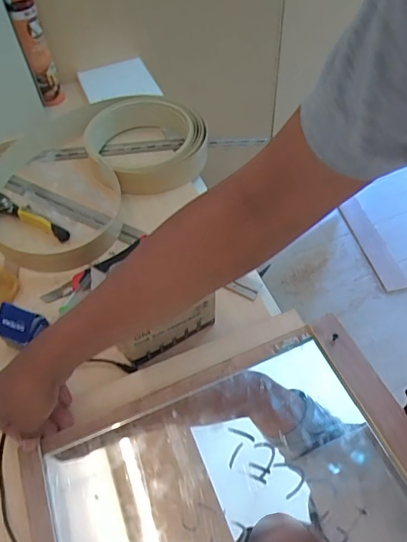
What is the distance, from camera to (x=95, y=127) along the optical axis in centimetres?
83.8

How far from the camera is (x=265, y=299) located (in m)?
0.602

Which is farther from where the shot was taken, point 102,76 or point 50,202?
point 102,76

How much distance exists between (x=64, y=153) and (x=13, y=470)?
0.582 metres

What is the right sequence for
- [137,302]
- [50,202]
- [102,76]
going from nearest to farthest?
1. [137,302]
2. [50,202]
3. [102,76]

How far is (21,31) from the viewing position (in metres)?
0.800

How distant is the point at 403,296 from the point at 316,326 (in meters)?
1.099

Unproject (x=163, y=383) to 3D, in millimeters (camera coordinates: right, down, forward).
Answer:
(-47, 133, 523)

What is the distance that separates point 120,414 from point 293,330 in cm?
23.2

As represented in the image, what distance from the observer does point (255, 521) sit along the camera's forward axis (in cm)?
43.1

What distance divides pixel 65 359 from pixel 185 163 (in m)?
0.448

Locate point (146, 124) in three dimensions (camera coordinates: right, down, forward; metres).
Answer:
(-0.111, -0.286, 0.857)

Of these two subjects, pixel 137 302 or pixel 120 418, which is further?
pixel 120 418

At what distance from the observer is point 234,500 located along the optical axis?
0.442 metres

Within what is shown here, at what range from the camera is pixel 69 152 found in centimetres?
84.6

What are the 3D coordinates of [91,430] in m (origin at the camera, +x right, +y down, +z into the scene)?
(-0.125, 0.178, 0.494)

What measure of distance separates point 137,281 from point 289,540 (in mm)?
287

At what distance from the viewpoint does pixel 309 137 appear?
0.904ft

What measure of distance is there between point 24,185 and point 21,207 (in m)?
0.071

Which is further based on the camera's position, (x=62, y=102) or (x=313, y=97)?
(x=62, y=102)

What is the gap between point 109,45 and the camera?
95.1 cm

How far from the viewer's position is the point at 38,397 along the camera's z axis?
1.384ft

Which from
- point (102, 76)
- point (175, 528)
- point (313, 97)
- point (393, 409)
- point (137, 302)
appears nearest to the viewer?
point (313, 97)
